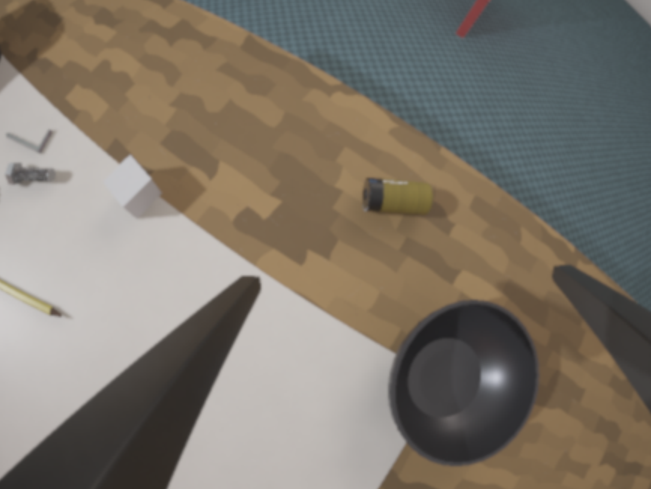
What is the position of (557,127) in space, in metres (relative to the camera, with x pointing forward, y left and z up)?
(1.337, -1.090, 0.557)

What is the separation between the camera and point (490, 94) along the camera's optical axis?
1311 mm

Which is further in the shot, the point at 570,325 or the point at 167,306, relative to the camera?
the point at 570,325

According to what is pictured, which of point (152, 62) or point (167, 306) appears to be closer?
point (167, 306)

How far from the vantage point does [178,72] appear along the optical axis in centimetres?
28.0

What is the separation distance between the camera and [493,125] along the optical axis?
1268mm

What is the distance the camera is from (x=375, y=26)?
1308 millimetres

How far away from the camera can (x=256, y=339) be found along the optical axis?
0.786 feet

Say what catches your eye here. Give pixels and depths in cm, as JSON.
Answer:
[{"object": "pencil", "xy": [12, 291], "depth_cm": 20.9}, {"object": "bowl", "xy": [463, 382], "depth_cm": 24.6}, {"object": "block", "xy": [133, 187], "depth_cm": 22.3}, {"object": "hex key", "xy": [30, 145], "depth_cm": 23.9}, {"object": "battery", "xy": [397, 196], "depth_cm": 25.2}]

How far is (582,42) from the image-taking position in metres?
1.60

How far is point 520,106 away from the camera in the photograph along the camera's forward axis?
4.349 ft

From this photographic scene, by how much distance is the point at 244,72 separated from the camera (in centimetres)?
28.8

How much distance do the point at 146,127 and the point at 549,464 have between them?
0.48 metres

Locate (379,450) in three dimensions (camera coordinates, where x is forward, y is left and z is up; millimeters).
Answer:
(231, -36, -156)

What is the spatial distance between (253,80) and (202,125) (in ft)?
0.21

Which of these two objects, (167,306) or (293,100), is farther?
(293,100)

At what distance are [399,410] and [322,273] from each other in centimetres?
11.3

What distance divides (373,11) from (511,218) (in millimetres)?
1467
